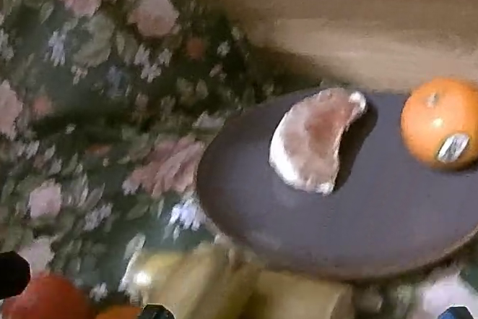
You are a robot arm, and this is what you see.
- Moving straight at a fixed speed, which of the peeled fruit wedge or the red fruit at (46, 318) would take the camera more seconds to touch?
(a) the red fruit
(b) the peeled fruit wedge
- b
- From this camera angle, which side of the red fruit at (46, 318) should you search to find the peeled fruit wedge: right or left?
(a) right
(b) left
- a
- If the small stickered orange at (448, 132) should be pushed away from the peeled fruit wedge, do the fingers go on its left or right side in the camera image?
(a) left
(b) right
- a
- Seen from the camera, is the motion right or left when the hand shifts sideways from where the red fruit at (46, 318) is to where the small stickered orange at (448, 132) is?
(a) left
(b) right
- b
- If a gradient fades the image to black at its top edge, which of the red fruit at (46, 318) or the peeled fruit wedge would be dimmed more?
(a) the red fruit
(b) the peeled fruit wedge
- b
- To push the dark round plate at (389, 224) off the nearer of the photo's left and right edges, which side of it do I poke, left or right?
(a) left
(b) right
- a
